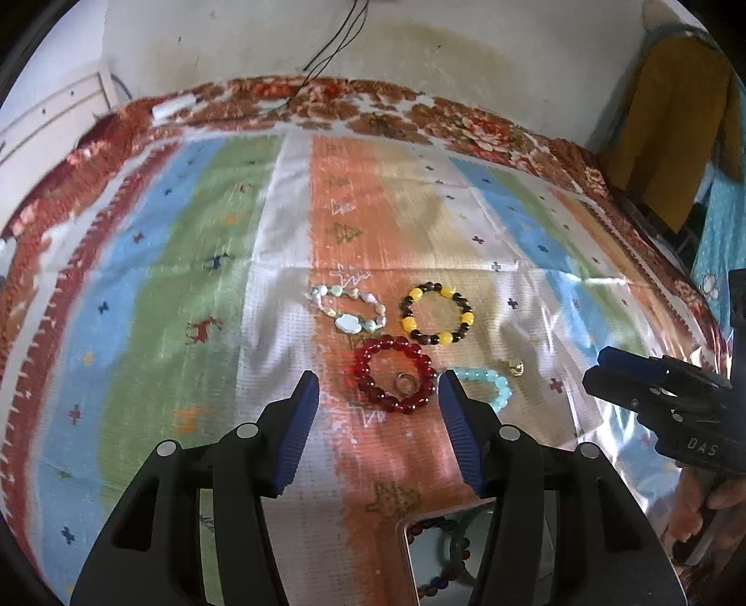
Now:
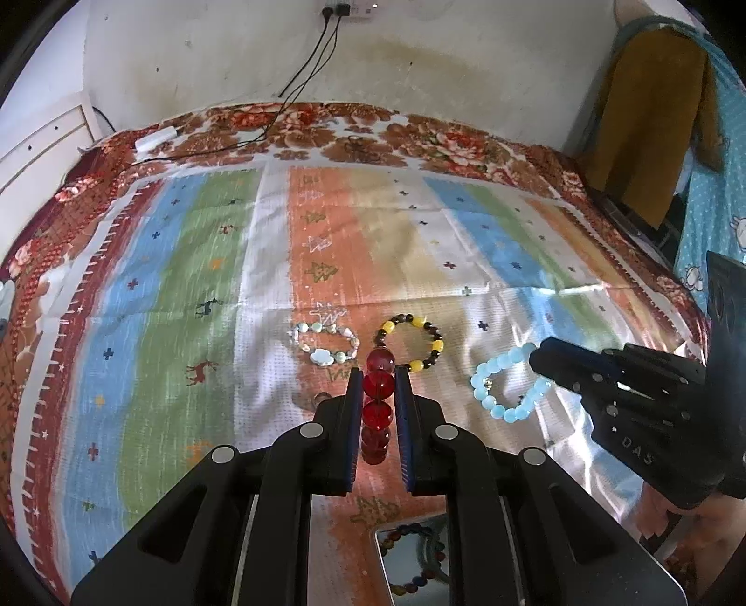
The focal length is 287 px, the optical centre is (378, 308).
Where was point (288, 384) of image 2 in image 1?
[302, 347]
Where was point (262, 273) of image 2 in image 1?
[279, 231]
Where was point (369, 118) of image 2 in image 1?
[395, 97]
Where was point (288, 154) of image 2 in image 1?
[311, 124]
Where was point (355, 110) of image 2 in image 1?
[380, 88]
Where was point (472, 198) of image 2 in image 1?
[497, 181]
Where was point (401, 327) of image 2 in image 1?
[429, 296]
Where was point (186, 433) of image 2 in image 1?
[179, 397]
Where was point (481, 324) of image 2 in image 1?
[511, 302]
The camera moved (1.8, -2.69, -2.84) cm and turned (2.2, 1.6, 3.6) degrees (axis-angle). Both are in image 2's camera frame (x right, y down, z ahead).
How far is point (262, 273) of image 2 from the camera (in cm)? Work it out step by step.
In image 1: (279, 231)
Lens distortion: too large to triangulate
Depth by eye ~ 34.5 cm
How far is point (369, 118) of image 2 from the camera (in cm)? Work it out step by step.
In image 1: (395, 97)
Lens distortion: too large to triangulate
Depth by eye ~ 78.1 cm
